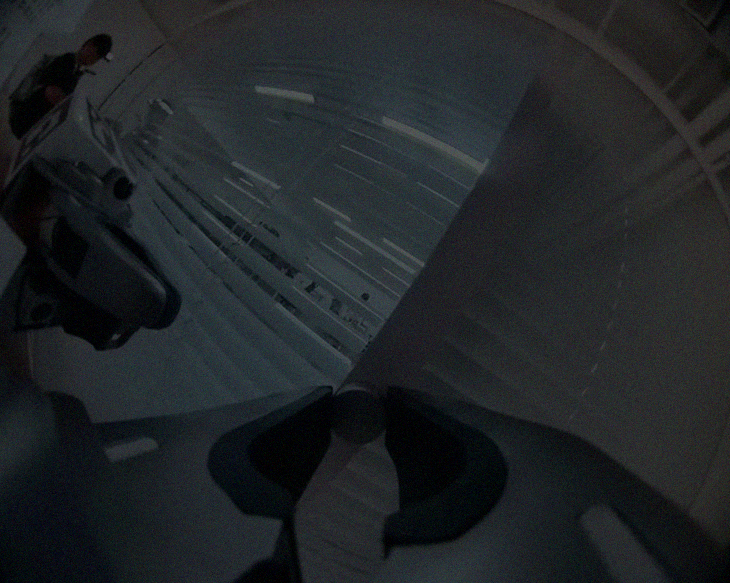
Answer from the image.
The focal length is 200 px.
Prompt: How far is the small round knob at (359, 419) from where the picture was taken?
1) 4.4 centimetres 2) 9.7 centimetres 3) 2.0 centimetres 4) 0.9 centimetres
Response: 2)

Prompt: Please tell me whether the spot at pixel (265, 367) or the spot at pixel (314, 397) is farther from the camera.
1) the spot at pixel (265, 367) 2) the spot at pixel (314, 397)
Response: 1)

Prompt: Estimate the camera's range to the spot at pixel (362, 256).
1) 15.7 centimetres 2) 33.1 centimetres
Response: 1)

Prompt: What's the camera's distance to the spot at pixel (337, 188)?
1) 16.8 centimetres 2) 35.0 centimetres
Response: 1)

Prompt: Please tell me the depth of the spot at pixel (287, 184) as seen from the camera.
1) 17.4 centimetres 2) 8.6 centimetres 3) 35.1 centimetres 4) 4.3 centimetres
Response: 1)

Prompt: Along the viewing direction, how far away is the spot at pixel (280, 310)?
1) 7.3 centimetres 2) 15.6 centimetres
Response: 2)

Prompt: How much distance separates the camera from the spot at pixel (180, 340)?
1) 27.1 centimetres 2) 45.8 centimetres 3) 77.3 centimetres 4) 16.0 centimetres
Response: 4)

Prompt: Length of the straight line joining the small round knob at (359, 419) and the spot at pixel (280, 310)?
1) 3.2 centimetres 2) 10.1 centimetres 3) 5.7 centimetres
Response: 2)

